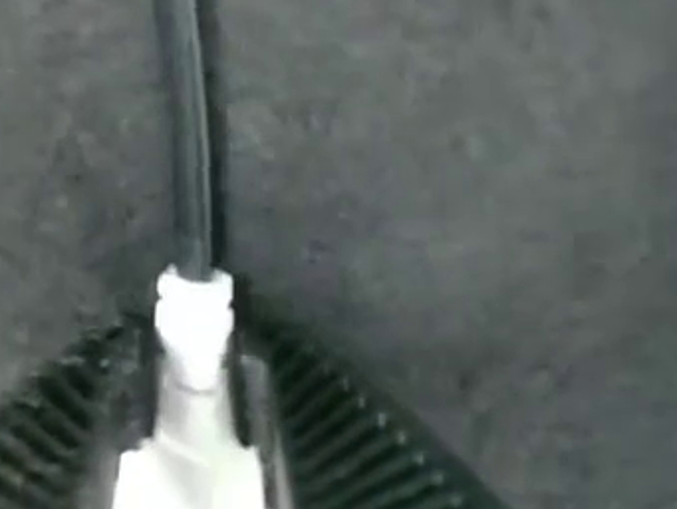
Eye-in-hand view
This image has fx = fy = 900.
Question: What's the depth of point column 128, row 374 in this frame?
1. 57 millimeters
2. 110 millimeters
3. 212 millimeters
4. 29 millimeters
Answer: 2

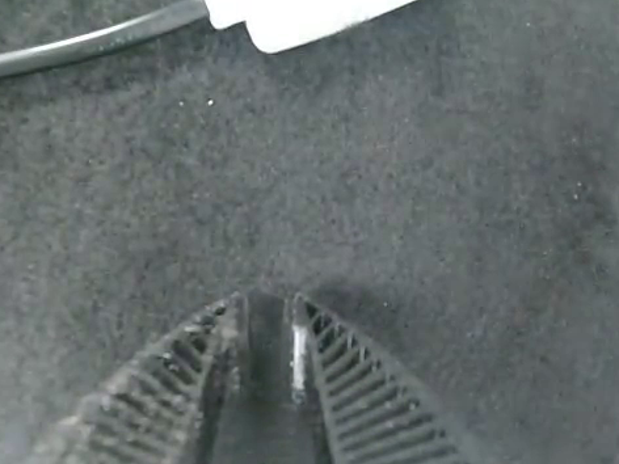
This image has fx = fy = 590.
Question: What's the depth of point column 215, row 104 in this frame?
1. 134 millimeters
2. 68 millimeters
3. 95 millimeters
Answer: 1

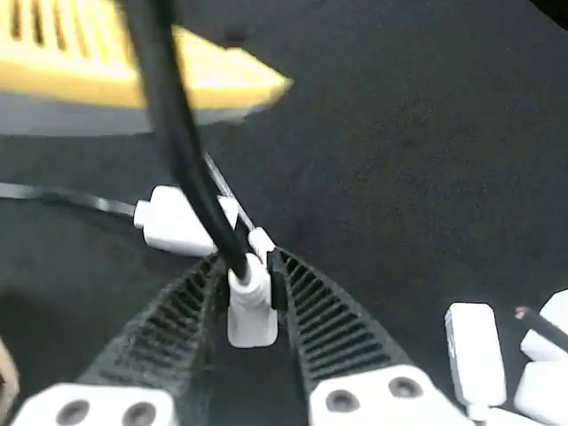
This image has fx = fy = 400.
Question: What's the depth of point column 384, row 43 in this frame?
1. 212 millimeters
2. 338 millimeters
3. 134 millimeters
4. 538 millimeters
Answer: 2

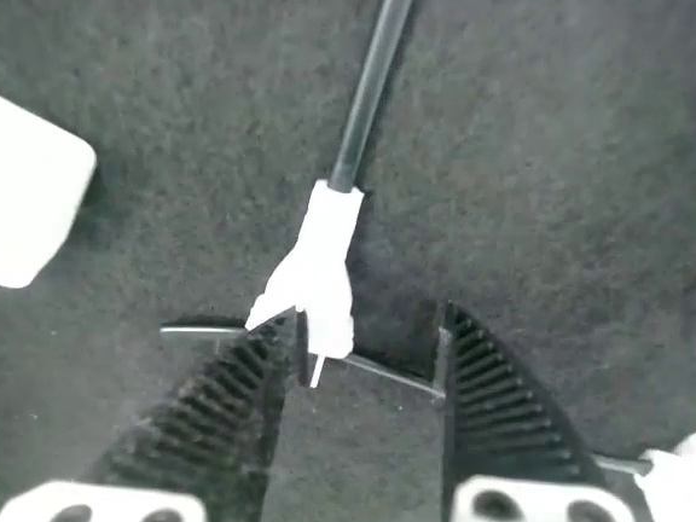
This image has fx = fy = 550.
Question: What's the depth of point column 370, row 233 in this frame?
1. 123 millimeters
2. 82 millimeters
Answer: 1

